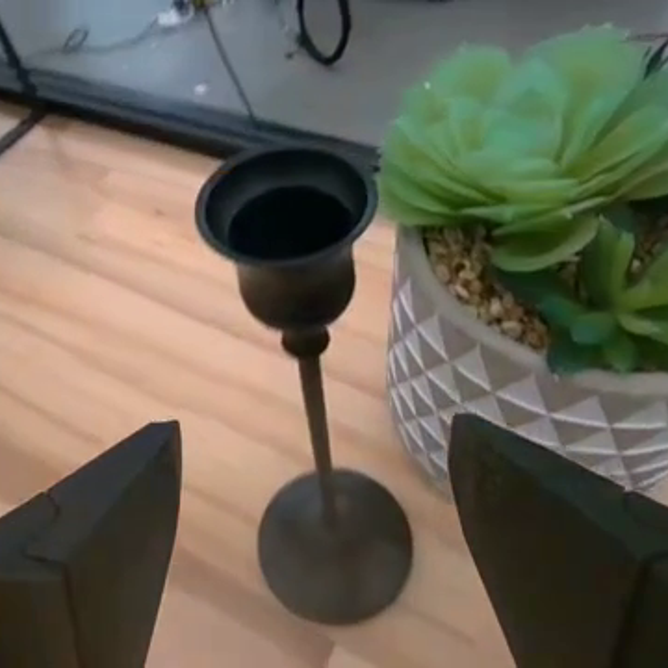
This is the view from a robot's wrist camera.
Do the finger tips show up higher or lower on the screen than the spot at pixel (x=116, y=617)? Higher
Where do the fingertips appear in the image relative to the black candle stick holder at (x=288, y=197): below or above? Below
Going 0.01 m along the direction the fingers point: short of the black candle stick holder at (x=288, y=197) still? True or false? True
